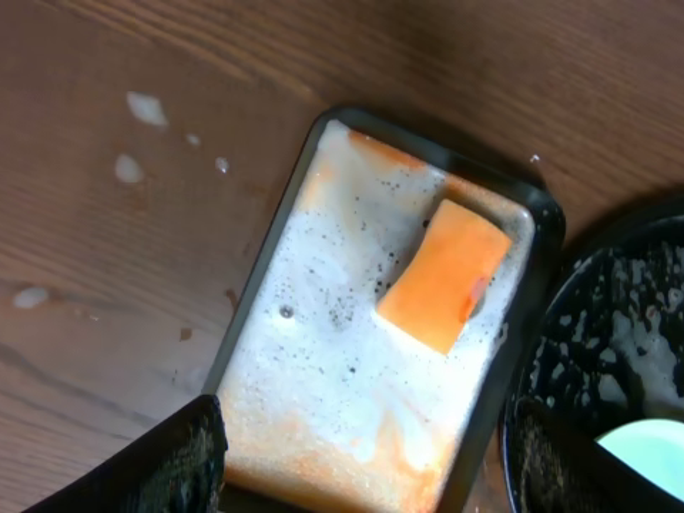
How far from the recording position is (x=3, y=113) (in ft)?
1.065

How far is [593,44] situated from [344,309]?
0.945 feet

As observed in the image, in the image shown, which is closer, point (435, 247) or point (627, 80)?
point (435, 247)

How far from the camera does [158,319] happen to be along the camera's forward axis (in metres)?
0.326

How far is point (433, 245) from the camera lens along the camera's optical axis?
12.21 inches

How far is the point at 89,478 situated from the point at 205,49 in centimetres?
33.2

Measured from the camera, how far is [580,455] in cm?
6.6

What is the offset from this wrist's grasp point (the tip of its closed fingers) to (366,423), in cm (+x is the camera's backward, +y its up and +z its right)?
(-22.9, -8.4, 1.4)

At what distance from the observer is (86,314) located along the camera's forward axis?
32.3 centimetres

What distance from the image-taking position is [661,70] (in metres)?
0.359

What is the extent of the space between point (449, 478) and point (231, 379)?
0.170 metres

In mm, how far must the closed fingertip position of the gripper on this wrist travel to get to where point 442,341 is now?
224

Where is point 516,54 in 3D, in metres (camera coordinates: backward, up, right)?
(-0.352, 0.157, 0.136)

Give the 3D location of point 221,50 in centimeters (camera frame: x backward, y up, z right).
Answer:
(-33.7, 14.8, -8.6)

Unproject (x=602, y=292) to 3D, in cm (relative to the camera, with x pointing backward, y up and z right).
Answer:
(-34.4, -2.8, 20.0)

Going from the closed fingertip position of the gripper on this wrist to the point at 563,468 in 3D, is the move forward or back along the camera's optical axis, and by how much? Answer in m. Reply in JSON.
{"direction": "back", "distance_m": 0.025}

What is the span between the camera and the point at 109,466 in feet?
0.215

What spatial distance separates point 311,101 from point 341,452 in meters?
0.251

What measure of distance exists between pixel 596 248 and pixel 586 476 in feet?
1.065

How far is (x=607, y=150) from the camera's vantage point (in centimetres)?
35.4

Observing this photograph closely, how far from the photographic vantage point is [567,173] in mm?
350

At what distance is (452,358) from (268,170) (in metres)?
0.189

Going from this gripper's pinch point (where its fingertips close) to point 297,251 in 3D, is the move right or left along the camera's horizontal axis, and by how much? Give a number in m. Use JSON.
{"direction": "left", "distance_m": 0.035}
